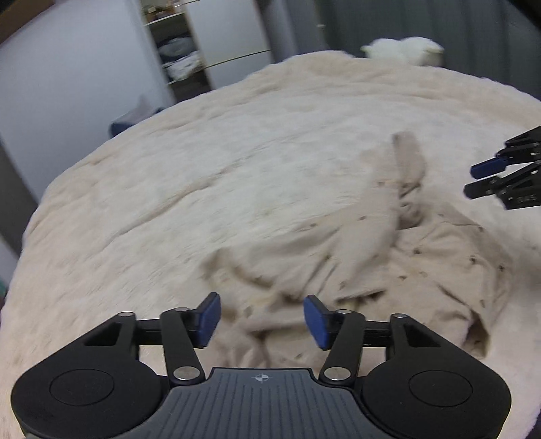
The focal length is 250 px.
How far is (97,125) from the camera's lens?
168.3 centimetres

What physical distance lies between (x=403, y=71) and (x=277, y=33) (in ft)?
4.897

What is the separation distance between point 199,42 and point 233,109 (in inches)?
43.03

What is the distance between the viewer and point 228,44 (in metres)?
1.579

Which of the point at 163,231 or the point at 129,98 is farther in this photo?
the point at 129,98

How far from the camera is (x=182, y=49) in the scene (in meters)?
1.536

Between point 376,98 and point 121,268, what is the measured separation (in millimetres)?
1029

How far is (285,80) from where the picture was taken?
1176mm

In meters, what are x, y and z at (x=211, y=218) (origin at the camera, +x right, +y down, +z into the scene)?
(-0.100, -0.048, 0.504)

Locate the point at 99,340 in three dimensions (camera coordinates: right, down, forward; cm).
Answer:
(-6.2, 3.7, 7.7)

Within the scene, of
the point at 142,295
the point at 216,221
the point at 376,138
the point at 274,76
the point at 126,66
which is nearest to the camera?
the point at 142,295

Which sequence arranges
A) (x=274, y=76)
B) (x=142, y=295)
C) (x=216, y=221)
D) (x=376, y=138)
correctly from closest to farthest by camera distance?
(x=142, y=295) < (x=216, y=221) < (x=376, y=138) < (x=274, y=76)

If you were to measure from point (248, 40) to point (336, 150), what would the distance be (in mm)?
1778

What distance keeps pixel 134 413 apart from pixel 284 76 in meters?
1.492

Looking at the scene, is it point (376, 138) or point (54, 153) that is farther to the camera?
point (54, 153)

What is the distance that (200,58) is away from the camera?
1575 mm

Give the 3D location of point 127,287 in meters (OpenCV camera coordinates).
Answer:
(-0.247, 0.082, 0.417)

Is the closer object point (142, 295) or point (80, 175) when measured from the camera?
point (142, 295)

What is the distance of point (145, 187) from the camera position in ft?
2.227

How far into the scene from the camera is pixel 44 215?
79.5 cm

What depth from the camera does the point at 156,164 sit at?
0.786 meters

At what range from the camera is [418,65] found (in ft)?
2.594

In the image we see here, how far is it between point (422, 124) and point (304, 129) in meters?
0.387
